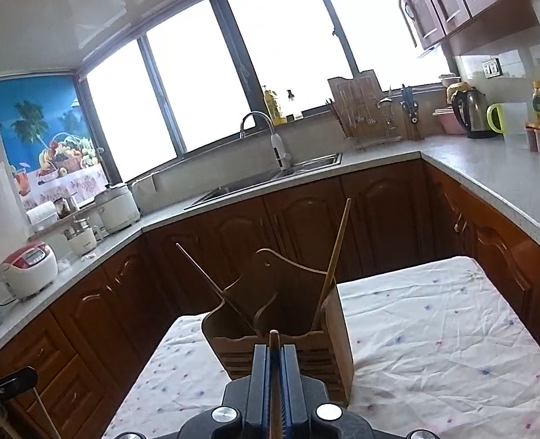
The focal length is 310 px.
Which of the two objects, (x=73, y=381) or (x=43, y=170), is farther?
(x=43, y=170)

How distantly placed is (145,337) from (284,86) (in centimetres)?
168.7

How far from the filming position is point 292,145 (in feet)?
5.900

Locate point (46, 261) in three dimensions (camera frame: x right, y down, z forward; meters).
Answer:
(-0.996, 0.142, 1.102)

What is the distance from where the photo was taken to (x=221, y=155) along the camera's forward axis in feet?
6.404

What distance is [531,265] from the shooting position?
378 millimetres

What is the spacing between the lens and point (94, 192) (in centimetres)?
211.8

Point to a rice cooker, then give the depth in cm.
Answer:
(27, 265), 100.7 cm

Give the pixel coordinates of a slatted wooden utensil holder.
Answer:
[289,330]

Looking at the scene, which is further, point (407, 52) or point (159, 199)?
point (159, 199)

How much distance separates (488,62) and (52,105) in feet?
9.188

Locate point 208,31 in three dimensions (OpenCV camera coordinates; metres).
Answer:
(-0.423, -1.348, 1.854)

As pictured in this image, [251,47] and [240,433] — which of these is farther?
[251,47]

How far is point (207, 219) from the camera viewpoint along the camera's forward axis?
1.461 meters

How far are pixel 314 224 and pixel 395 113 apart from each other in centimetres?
75.7

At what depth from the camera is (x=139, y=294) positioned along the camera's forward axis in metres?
1.435

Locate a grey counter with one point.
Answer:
(514, 180)

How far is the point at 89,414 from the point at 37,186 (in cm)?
148.9

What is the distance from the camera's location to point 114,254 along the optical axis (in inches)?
53.41

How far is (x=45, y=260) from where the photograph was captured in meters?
1.099
